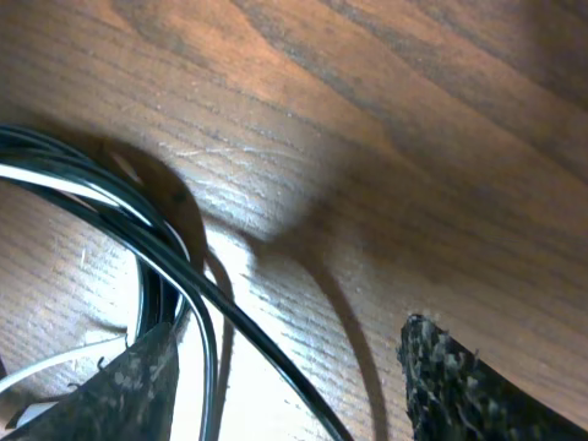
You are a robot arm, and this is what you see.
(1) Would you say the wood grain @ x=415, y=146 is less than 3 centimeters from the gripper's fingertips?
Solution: no
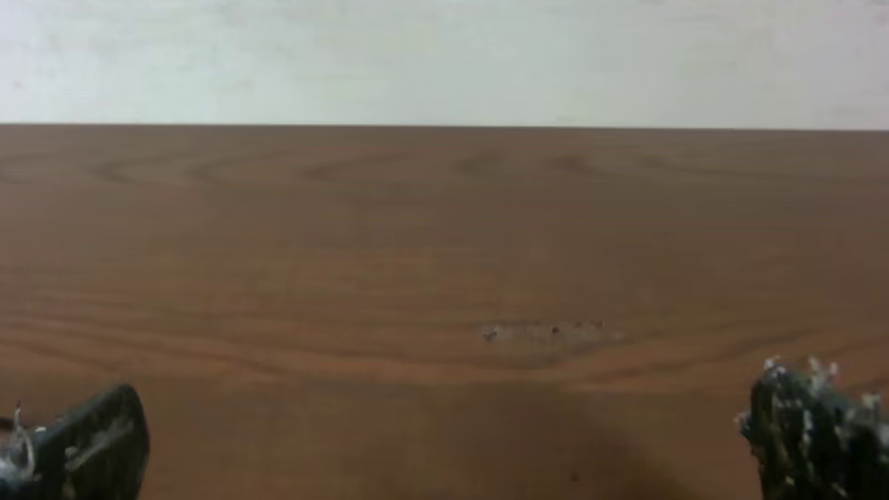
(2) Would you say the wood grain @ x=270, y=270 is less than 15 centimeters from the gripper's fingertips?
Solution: no
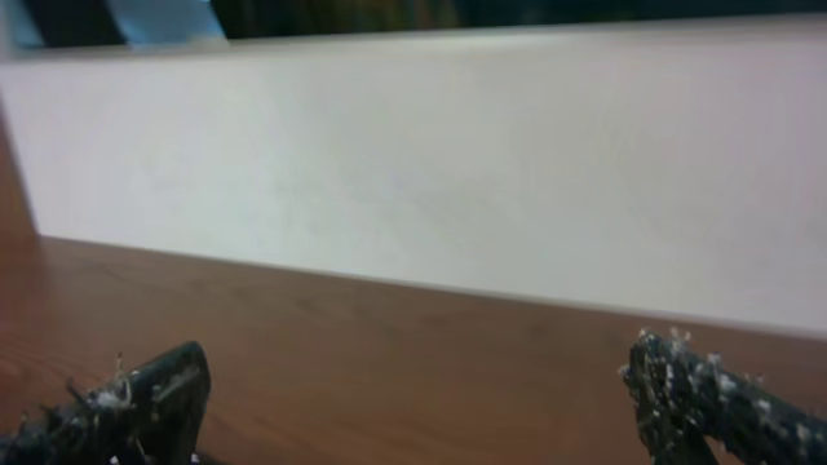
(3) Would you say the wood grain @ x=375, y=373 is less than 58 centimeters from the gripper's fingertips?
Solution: yes
